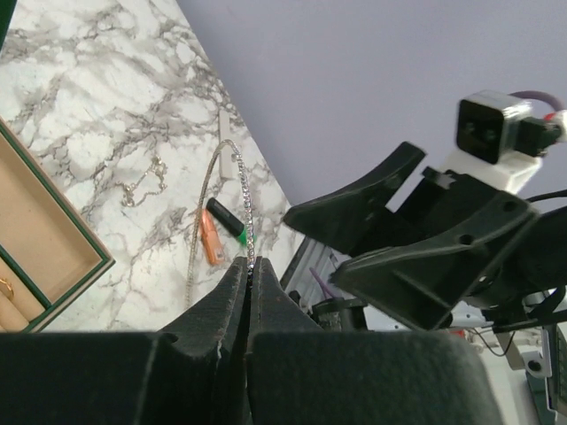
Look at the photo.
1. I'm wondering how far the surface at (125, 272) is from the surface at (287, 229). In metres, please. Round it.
0.40 metres
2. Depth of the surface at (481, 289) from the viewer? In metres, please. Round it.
0.30 metres
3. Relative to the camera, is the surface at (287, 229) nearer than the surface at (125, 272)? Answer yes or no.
no
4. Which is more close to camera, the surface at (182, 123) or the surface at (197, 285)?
the surface at (197, 285)
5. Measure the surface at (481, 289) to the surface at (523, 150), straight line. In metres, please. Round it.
0.11 metres
